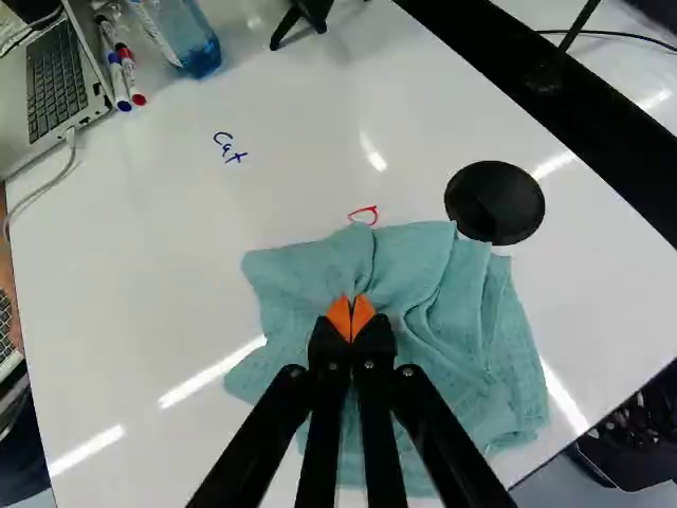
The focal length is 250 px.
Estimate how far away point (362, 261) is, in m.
0.209
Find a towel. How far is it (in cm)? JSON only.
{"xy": [445, 293], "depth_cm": 19.8}
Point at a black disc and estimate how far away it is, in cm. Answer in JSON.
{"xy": [494, 201], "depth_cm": 23.6}
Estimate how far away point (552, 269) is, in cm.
21.2
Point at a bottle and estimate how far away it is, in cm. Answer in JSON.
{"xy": [177, 25], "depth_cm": 28.0}
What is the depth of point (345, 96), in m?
0.298
